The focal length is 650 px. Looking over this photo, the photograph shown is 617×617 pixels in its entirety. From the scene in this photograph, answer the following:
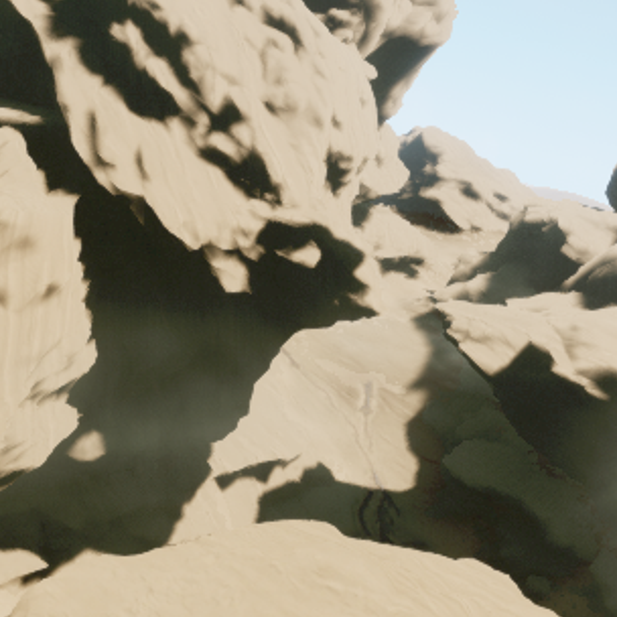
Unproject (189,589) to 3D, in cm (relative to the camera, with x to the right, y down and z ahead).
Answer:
(-377, 955, 2439)

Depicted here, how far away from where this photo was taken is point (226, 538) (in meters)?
27.8

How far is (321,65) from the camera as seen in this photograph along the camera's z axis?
1944 inches

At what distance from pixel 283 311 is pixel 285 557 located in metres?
21.3

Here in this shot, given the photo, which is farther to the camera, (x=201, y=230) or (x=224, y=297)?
(x=224, y=297)

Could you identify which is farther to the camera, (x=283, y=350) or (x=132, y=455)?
(x=283, y=350)

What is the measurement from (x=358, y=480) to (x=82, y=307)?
31.1 m

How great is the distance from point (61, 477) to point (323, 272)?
19.5 m

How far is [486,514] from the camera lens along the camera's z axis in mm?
52780

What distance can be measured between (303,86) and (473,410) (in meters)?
38.0

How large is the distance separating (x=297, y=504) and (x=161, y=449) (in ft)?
45.1

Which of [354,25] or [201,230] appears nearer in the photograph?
[201,230]

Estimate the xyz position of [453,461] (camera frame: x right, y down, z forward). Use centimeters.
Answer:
(1237, 1263, 5391)

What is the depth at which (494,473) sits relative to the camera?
2101 inches

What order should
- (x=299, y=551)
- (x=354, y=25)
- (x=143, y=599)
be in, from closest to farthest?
(x=143, y=599) → (x=299, y=551) → (x=354, y=25)

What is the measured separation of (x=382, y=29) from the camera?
67.4m

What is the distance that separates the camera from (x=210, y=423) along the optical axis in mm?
47123

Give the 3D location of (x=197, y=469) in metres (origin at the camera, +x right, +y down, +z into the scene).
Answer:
(-7.12, 10.96, 48.41)

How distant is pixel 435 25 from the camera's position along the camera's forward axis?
75.7m

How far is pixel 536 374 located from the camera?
1842 inches

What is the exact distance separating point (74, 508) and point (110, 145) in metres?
21.1

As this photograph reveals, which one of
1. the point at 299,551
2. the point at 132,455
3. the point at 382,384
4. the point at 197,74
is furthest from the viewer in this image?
the point at 382,384

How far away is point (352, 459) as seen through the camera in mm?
61890
